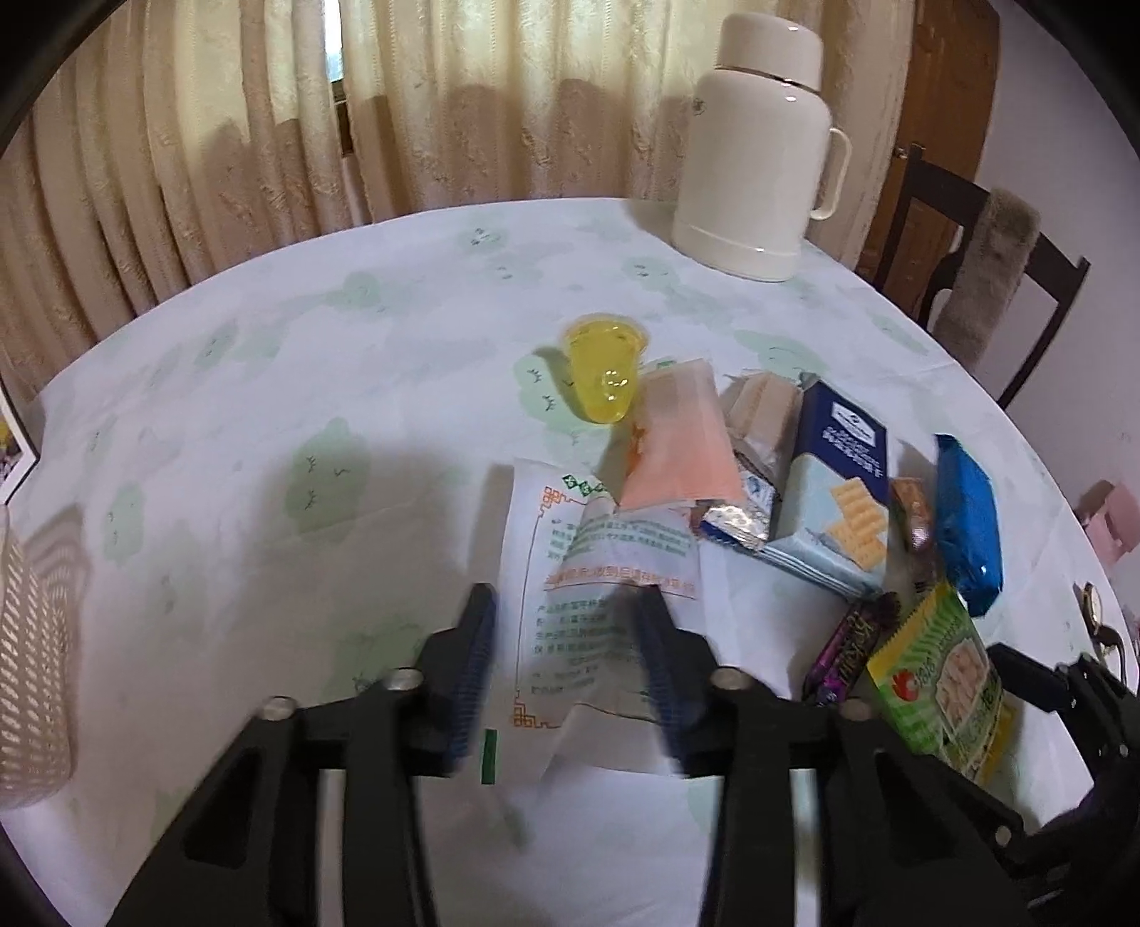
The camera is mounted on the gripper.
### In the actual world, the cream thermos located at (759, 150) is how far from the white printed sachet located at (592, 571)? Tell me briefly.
Close to 330 millimetres.

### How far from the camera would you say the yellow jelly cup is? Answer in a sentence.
Its depth is about 199 millimetres.

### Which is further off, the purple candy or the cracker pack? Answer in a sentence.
The cracker pack is further away.

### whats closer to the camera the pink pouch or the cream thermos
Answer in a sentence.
It looks like the pink pouch is nearer.

